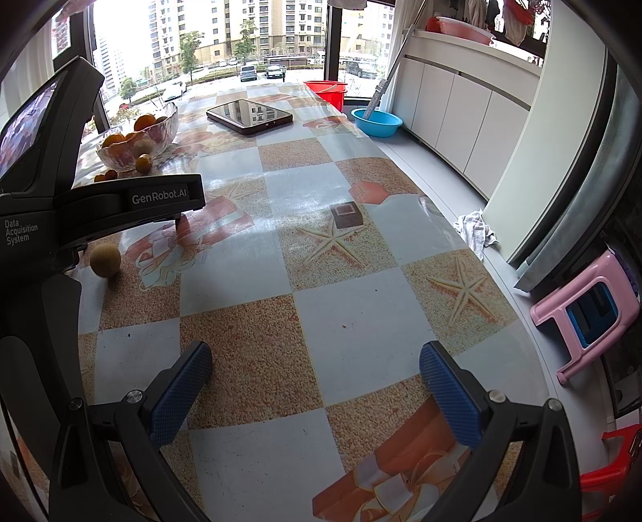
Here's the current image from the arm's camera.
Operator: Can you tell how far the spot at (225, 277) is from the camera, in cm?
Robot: Roughly 13.8 centimetres from the viewpoint.
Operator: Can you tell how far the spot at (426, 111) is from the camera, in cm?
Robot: Roughly 120.5 centimetres from the viewpoint.
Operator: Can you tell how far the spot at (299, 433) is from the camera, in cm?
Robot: Roughly 9.1 centimetres from the viewpoint.
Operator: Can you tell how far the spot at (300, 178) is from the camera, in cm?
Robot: Roughly 19.7 centimetres from the viewpoint.
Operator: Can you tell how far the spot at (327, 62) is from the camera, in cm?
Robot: Roughly 126.3 centimetres from the viewpoint.
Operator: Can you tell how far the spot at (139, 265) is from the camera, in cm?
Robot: Roughly 14.2 centimetres from the viewpoint.
